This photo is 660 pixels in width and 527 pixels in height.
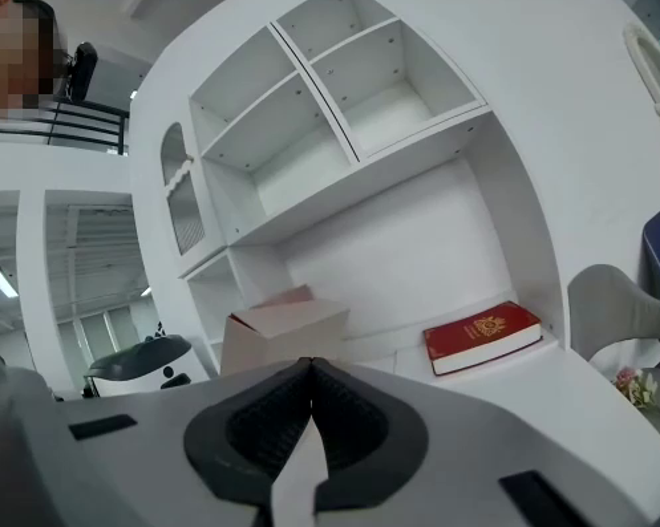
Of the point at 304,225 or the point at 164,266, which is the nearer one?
the point at 304,225

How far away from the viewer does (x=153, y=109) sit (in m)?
1.035

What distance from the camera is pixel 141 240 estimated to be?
118.6 cm

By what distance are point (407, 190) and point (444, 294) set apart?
13.12 inches

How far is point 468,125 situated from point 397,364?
612 mm

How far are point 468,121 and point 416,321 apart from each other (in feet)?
1.805

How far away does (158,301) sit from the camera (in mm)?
1156

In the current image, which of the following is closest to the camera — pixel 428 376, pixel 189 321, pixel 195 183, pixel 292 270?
pixel 428 376

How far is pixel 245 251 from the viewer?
1.868 ft

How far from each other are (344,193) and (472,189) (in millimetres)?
384

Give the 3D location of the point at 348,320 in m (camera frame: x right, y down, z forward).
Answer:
(0.067, 0.200, 0.686)

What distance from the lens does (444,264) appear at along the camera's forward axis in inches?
22.06

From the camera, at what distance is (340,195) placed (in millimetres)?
494

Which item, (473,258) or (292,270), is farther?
(292,270)

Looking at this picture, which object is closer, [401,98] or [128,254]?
[401,98]

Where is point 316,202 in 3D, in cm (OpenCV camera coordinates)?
(-3.1, -14.8, 46.9)

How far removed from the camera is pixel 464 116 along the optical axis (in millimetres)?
289

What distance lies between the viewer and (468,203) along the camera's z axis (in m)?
0.515

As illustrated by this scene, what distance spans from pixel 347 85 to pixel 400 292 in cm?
65.5

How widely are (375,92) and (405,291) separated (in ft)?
2.163

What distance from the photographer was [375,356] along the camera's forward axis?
64.2 centimetres

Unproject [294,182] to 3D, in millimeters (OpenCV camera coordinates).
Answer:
(-127, -295, 684)

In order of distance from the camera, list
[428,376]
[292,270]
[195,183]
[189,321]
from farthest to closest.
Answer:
1. [189,321]
2. [292,270]
3. [195,183]
4. [428,376]
